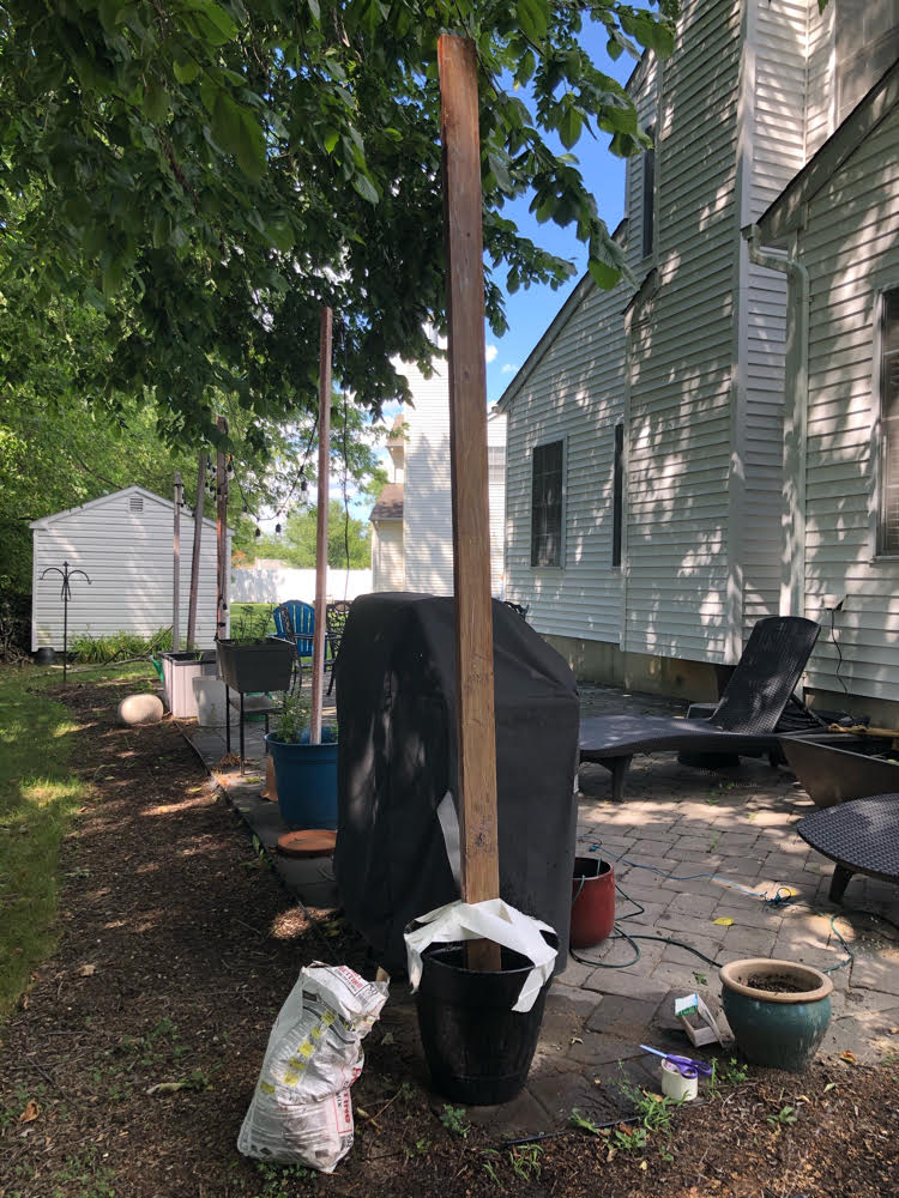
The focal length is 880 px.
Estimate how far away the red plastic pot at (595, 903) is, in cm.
350.8
